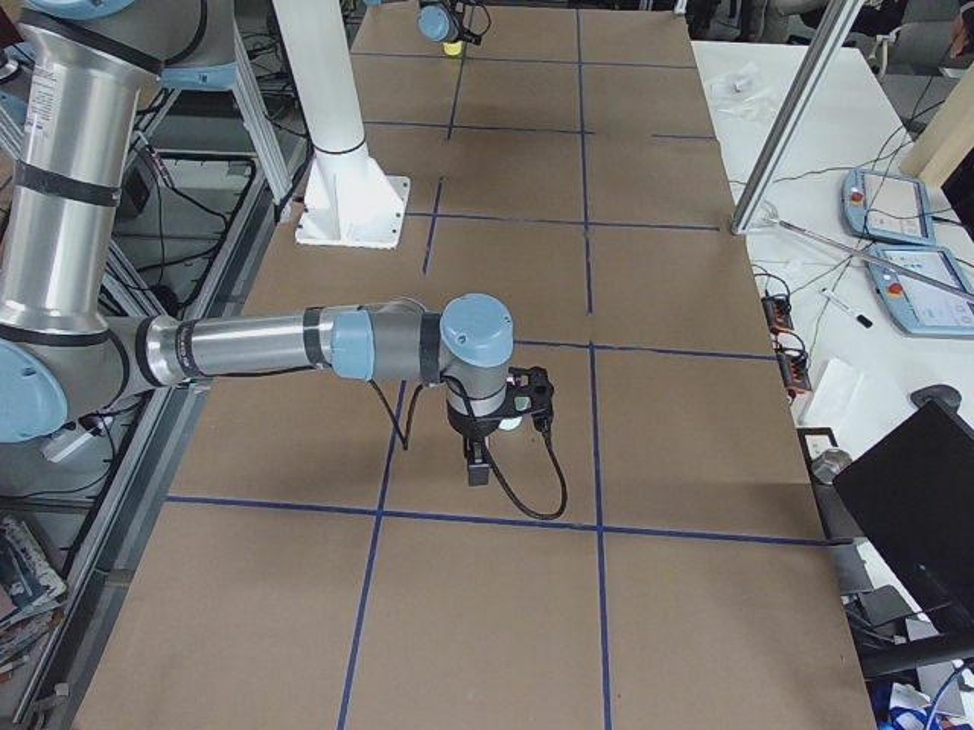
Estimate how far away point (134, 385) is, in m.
0.71
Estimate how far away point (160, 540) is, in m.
0.99
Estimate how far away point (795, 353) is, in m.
1.30
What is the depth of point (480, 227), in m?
1.45
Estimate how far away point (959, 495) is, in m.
0.76
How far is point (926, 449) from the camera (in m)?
0.79
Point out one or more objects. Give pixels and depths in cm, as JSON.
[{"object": "black monitor", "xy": [915, 491], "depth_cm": 82.2}, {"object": "stack of books", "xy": [31, 589], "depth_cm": 152.2}, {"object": "aluminium frame post", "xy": [836, 26], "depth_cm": 101.6}, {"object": "clear plastic bag", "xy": [738, 93], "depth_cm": 196.0}]
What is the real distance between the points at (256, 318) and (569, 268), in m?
0.83
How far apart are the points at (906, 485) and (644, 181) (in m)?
1.02
